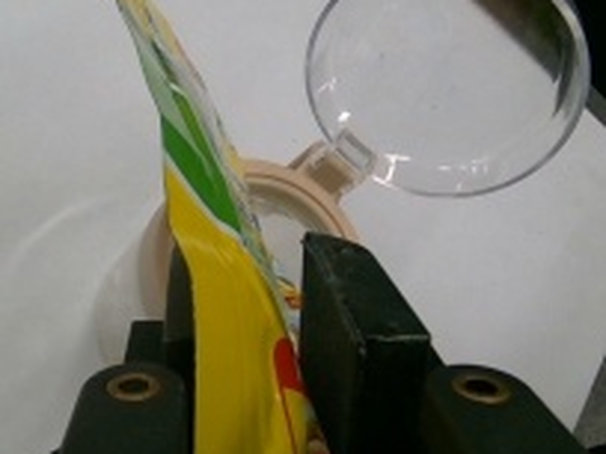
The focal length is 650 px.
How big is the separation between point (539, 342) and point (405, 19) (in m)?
0.252

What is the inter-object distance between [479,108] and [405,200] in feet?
0.558

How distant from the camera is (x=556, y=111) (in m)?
0.199

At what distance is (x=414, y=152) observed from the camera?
224 millimetres

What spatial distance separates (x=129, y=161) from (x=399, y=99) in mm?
144

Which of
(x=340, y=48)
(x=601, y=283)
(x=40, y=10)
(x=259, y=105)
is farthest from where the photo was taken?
(x=601, y=283)

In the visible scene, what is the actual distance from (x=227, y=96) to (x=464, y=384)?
28.9 centimetres

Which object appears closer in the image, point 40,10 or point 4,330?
point 4,330

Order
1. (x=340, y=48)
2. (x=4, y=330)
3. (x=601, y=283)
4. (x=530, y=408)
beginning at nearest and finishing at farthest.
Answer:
(x=530, y=408), (x=340, y=48), (x=4, y=330), (x=601, y=283)

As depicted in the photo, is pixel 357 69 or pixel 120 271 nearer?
pixel 357 69

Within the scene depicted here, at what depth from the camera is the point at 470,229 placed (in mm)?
395

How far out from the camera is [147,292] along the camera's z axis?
0.662 feet

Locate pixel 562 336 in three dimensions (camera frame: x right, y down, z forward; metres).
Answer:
(0.150, 0.066, 0.401)

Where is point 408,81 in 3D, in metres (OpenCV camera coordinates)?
(0.032, -0.045, 0.215)

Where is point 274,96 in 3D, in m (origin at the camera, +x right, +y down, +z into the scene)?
(-0.017, -0.071, 0.362)

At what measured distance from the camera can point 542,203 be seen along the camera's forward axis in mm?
430

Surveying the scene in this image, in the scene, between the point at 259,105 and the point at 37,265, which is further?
the point at 259,105

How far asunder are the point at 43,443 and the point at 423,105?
0.632ft

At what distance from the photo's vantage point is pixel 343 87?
8.47 inches

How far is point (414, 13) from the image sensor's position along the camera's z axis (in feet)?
0.654

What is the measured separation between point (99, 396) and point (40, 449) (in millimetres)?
206

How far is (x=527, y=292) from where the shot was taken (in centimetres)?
40.0

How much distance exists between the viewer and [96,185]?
29.4 cm
